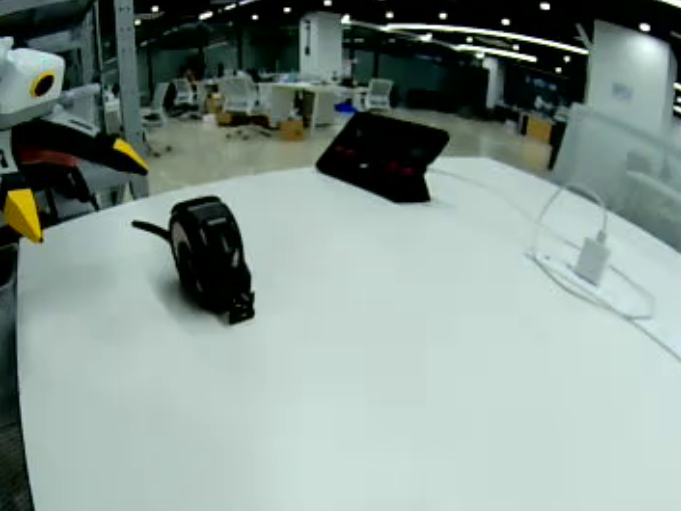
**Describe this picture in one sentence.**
A black tape measure, a dark tablet-like device on a stand and a white charger with a cable sit on a white table, with a yellow-tipped gripper at the left and an office behind.

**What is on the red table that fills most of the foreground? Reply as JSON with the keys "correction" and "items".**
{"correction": "The table is white, not red.", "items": ["black tape measure", "dark tablet-like device on a stand", "white charger with a cable"]}

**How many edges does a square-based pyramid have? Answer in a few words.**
Eight edges

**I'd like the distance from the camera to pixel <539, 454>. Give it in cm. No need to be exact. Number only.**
22

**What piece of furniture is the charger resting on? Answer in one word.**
Table

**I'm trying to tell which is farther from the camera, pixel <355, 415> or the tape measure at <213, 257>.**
tape measure at <213, 257>

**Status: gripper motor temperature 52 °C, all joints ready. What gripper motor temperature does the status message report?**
The gripper motor temperature is 52 °C.

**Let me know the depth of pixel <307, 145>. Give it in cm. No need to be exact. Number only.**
409

